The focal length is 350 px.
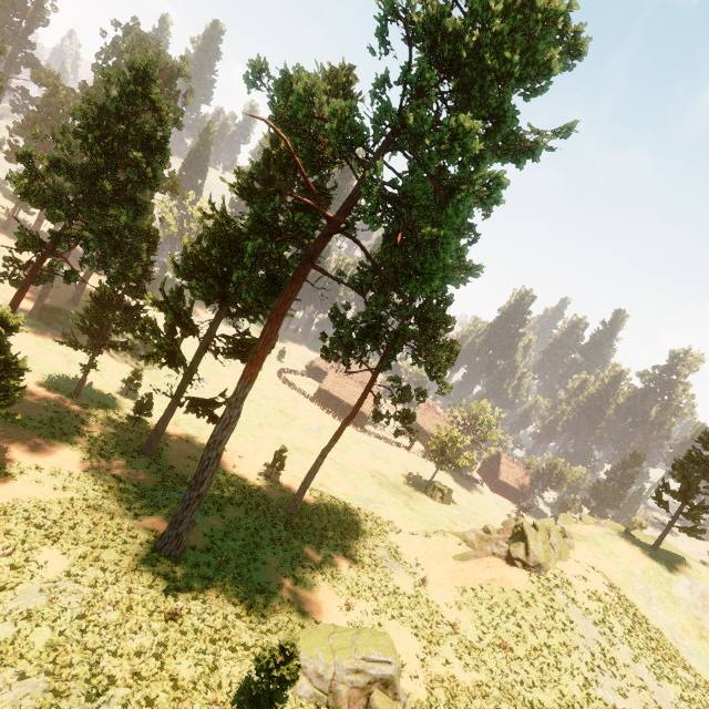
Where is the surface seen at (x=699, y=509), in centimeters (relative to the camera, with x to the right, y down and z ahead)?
(3270, 1464, 3359)

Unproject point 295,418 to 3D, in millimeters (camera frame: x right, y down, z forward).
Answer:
(-9315, 10012, 55719)

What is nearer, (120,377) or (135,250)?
(135,250)

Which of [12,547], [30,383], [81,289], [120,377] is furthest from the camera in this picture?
[81,289]

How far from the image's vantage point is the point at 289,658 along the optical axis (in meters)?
12.8

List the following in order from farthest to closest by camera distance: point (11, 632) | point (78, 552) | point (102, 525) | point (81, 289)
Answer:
point (81, 289)
point (102, 525)
point (78, 552)
point (11, 632)

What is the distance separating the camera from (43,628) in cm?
1284

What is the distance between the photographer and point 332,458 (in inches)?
1972

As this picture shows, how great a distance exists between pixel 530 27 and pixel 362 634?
28.1m

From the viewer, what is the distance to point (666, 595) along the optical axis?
29578mm

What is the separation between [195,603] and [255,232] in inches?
775

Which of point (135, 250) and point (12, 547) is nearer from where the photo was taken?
point (12, 547)

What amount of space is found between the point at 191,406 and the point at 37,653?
54.2 feet

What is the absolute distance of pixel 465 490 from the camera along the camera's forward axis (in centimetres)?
6812

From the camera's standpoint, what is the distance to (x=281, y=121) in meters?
20.1

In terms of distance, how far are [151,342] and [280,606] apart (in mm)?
17798

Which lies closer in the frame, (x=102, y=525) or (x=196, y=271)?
(x=102, y=525)

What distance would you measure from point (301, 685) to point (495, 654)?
42.3ft

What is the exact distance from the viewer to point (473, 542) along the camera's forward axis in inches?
1277

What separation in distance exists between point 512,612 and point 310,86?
33.8 metres

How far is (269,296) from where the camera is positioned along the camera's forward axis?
25.7 m

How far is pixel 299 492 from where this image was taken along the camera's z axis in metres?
29.9

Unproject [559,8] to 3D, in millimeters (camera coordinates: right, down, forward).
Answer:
(8242, -13885, 14219)
